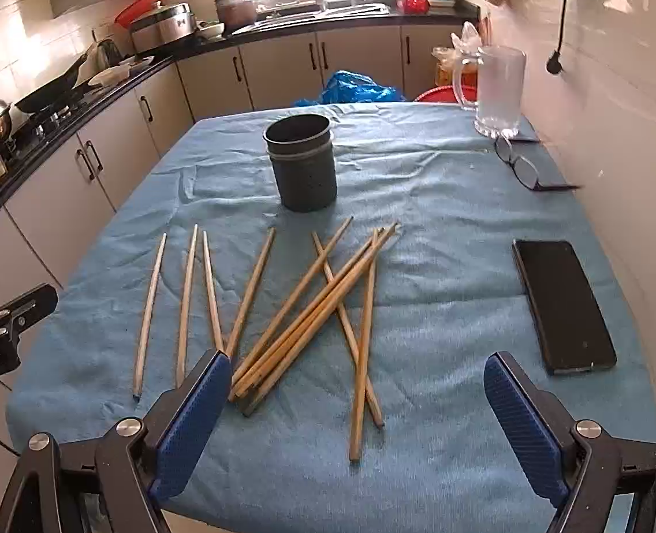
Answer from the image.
Prompt: which one is more distant point 367,55 or point 527,522
Response: Point 367,55 lies farther out.

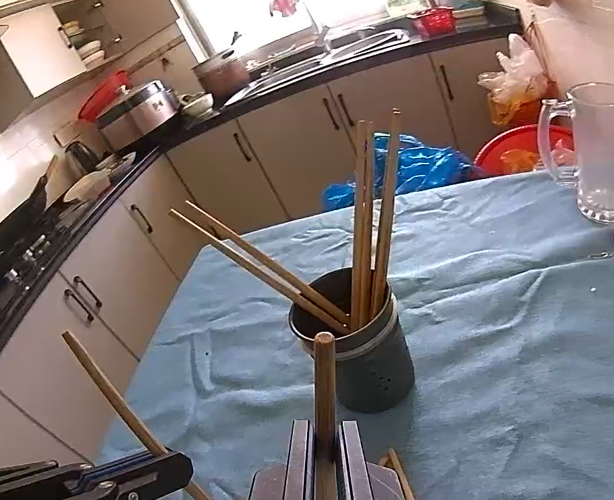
Prompt: which one is more distant point 183,234 or point 316,100
Response: Point 183,234 lies farther out.

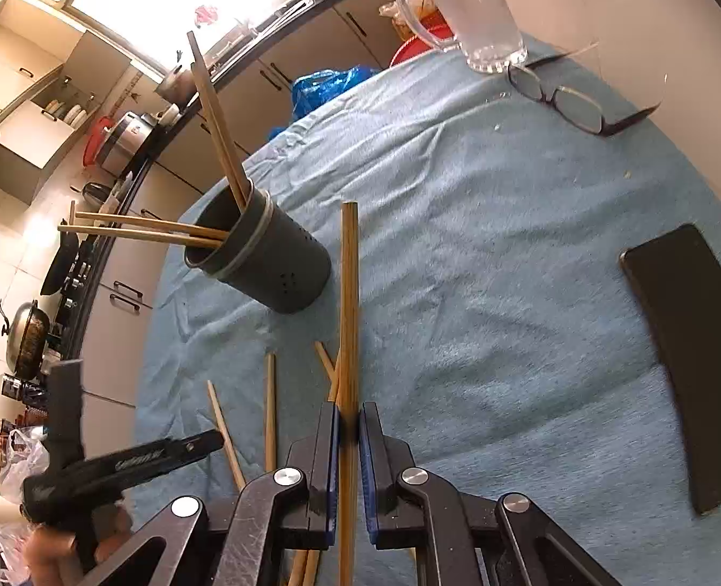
Prompt: which one is more distant point 223,432 or point 582,437
Response: Point 223,432 lies farther out.

